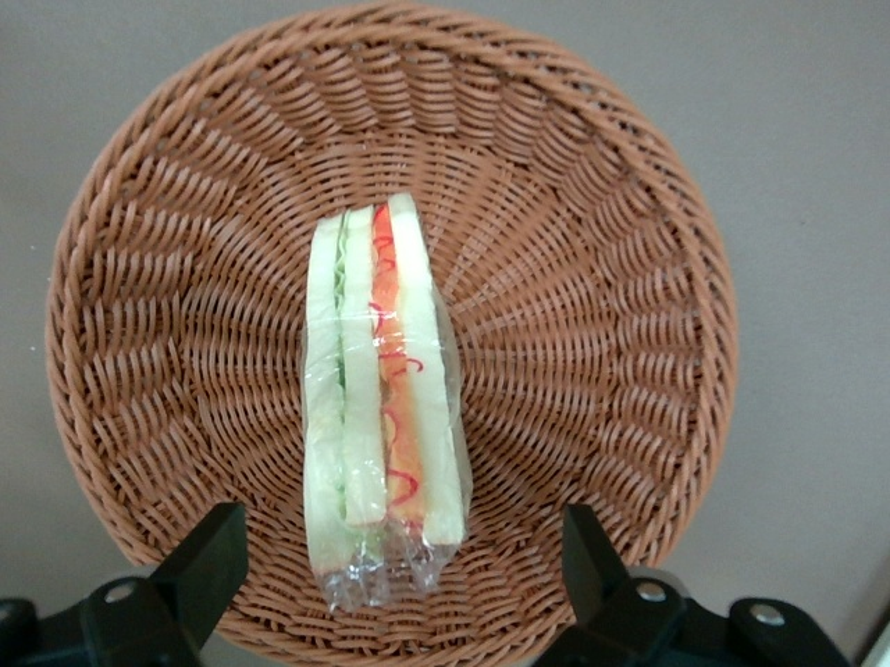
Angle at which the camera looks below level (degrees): 82°
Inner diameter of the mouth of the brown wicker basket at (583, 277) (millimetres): 269 millimetres
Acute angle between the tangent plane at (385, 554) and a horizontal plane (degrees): 16°
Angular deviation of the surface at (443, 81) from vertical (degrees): 28°
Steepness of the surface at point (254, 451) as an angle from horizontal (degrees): 3°
